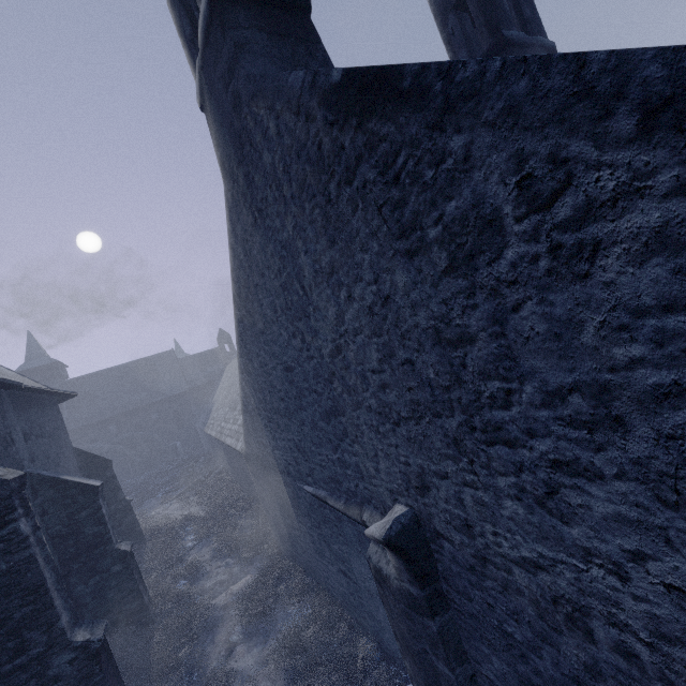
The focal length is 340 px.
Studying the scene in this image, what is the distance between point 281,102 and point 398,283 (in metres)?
2.20

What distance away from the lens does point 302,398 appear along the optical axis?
538 centimetres

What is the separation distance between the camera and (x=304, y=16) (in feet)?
15.2

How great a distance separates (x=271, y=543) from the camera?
34.1 ft

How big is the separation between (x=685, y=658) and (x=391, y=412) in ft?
7.00

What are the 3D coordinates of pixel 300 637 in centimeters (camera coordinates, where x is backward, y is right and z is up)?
(-636, -78, -545)

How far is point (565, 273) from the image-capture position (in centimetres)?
149

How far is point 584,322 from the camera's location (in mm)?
1482

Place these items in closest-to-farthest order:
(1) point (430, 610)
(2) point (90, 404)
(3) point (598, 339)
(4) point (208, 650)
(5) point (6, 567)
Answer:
1. (3) point (598, 339)
2. (1) point (430, 610)
3. (5) point (6, 567)
4. (4) point (208, 650)
5. (2) point (90, 404)

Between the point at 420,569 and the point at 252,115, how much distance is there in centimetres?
518

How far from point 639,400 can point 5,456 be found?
1118 centimetres

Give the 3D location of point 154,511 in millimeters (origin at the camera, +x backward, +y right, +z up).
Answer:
(-19828, -10874, -9759)

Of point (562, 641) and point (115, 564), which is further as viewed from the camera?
point (115, 564)

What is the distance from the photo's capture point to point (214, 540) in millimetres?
12055

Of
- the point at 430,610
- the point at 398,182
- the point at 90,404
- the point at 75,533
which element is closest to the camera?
the point at 398,182

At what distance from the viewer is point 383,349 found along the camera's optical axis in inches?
118

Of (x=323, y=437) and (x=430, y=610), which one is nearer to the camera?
(x=430, y=610)

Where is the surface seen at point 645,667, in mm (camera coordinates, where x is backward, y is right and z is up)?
(-1745, 1541, -1650)

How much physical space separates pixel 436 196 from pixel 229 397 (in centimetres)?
2484

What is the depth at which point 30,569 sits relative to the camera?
5.05 metres

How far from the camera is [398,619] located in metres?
4.01

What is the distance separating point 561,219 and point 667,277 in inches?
17.1

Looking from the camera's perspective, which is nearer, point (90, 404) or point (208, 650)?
point (208, 650)
